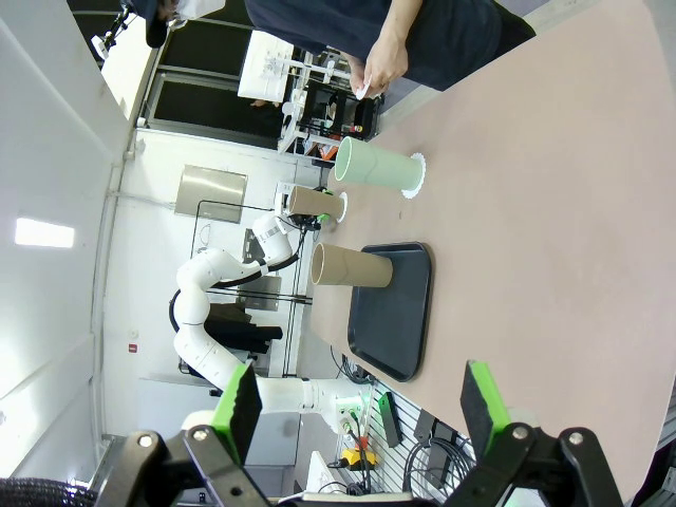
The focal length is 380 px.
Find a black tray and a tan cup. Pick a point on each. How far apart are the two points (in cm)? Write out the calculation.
Black tray: pixel (388, 317), depth: about 78.9 cm
Tan cup: pixel (336, 266), depth: about 74.2 cm
Difference in the image plane: about 15.2 cm
Depth difference = 78.9 - 74.2 = 4.7 cm
Total distance = sqrt(difference in the image plane^2 + depth difference^2) = sqrt(15.2^2 + 4.7^2) = 15.9 cm
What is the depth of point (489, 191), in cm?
53.5
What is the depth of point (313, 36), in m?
0.794
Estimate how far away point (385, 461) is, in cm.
98.8
